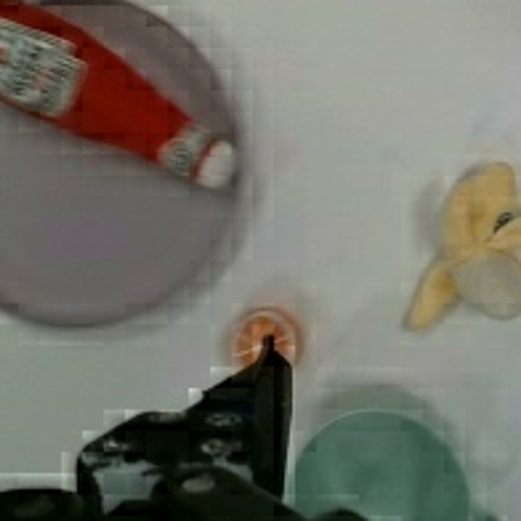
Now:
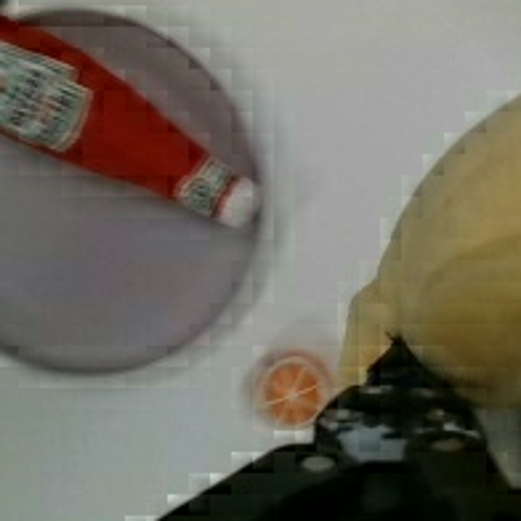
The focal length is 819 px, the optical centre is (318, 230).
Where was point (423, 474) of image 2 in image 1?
on the gripper
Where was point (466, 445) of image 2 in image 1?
on the gripper
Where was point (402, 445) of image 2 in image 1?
on the gripper
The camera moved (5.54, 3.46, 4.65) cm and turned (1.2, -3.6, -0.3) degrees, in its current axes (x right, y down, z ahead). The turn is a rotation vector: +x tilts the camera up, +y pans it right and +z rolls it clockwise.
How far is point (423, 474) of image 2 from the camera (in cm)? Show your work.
Match in image 1: it moves with the camera, so can't triangulate
Estimated depth ≈ 10.4 cm
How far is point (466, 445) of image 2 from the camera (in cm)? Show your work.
Match in image 1: it moves with the camera, so can't triangulate
Estimated depth ≈ 11.6 cm
